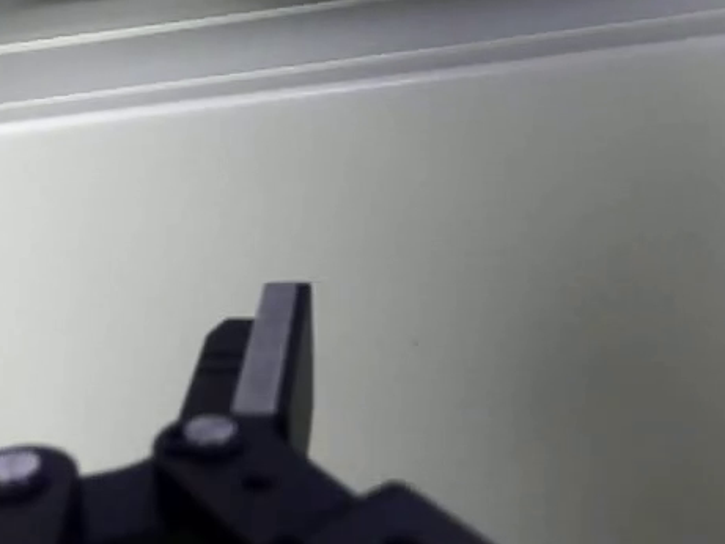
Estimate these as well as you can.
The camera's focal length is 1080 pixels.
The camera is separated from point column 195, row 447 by 4.5 inches.
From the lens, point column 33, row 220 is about 17.5 inches away.
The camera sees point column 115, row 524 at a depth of 4.5 inches.
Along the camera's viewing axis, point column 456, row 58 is 15.5 inches out.
